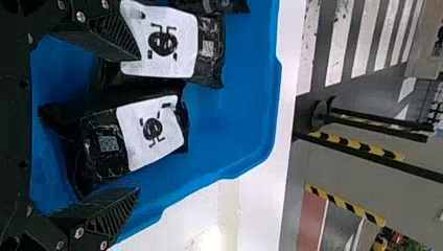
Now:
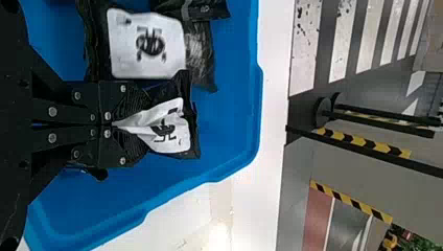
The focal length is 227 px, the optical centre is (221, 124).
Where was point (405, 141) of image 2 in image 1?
[398, 145]
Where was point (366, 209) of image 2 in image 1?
[359, 212]
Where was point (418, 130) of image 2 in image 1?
[411, 134]
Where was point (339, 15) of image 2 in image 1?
[335, 20]
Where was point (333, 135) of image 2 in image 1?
[329, 138]
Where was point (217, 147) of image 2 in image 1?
[232, 143]
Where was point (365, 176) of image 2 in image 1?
[359, 179]
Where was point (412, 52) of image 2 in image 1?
[404, 59]
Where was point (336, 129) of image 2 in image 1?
[332, 132]
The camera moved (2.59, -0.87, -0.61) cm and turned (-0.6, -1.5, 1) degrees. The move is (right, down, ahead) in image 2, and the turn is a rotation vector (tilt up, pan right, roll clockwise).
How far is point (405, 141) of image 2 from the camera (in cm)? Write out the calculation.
Match in image 1: (398, 145)
Lens distortion: small
With the camera's turn undone = (398, 145) rotated by (0.6, 1.5, -1) degrees = (408, 140)
Shift in x = 408 - 405 = 3 px, too small to triangulate
Depth ≈ 202.0 cm
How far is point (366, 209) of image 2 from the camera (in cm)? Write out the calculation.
Match in image 1: (359, 212)
Lens distortion: small
With the camera's turn undone = (359, 212) rotated by (0.6, 1.5, -1) degrees = (368, 208)
Shift in x = 368 - 366 = 2 px, too small to triangulate
Depth ≈ 219.3 cm
